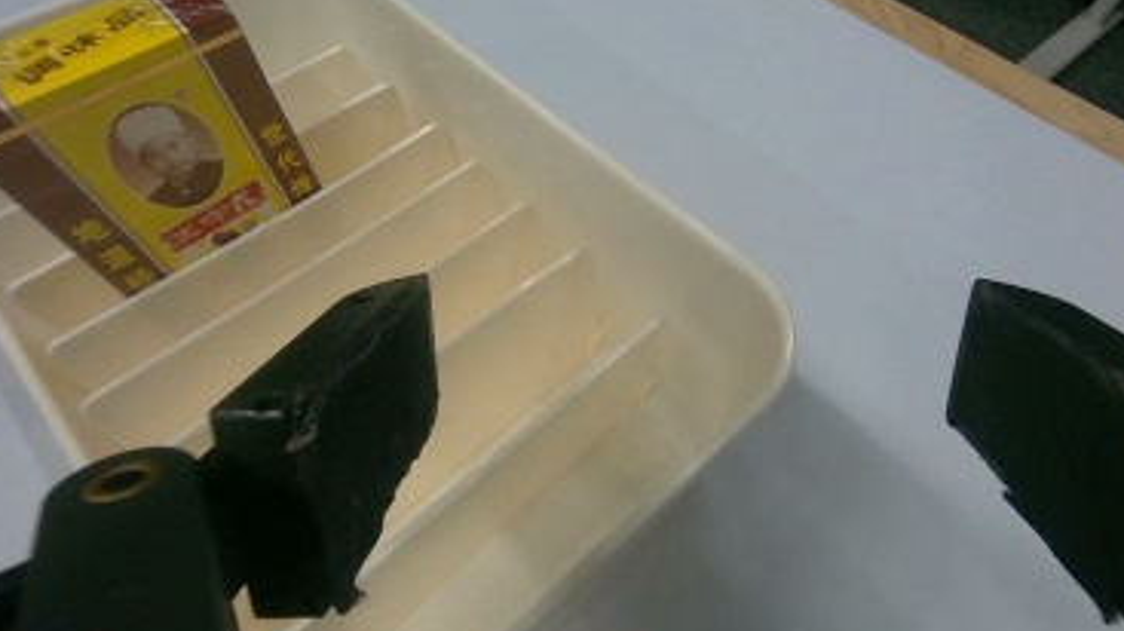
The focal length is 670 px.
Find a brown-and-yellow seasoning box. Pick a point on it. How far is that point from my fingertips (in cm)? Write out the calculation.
Where the fingertips would meet: pixel (679, 323), depth: about 11.2 cm
Brown-and-yellow seasoning box: pixel (139, 142), depth: about 15.4 cm
Forward = object depth - fingertip depth = 15.4 - 11.2 = 4.2 cm
Right of the fingertips: about -12.2 cm
Down from the fingertips: about -4.0 cm
Straight-line distance = sqrt(forward^2 + right^2 + down^2) = sqrt(4.2^2 + (-12.2)^2 + (-4.0)^2) = 13.5 cm
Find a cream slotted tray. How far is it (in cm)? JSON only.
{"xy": [675, 320], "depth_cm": 18.2}
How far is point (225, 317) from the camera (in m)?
0.180
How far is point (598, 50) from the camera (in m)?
0.344
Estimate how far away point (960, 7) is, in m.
1.481
